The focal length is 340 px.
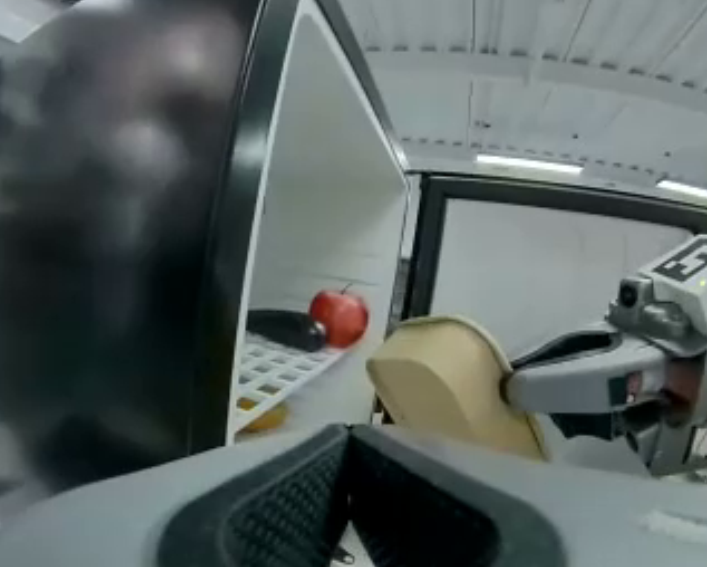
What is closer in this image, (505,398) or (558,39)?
(505,398)

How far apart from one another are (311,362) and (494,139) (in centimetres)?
434.9

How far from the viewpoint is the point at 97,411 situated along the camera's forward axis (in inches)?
4.93

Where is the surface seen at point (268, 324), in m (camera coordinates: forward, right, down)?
(0.408, -0.105, 0.052)

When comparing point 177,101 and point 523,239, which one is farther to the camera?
point 523,239

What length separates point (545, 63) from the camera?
2.234 metres

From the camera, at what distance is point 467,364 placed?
8.07 inches

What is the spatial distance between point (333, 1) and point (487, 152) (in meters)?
4.516

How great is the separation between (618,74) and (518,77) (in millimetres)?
879

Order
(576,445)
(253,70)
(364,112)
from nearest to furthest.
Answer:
(253,70) < (364,112) < (576,445)

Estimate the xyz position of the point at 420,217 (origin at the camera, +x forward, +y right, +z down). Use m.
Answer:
(0.461, 0.094, -0.092)

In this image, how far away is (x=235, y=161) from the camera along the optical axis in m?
0.108

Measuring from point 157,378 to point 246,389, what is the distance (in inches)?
6.30

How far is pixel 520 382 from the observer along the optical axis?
19.5cm

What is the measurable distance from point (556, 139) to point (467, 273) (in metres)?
4.113

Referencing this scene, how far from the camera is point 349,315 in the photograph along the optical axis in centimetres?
42.5

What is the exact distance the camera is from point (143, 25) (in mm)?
118

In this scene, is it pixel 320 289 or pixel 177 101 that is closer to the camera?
pixel 177 101

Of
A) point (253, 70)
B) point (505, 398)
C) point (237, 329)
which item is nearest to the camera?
point (253, 70)

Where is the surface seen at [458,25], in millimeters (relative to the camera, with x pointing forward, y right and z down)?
(2077, 802, -1931)

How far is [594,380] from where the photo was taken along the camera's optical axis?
0.572ft

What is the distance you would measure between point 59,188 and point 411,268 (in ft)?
1.334

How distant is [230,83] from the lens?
103 mm
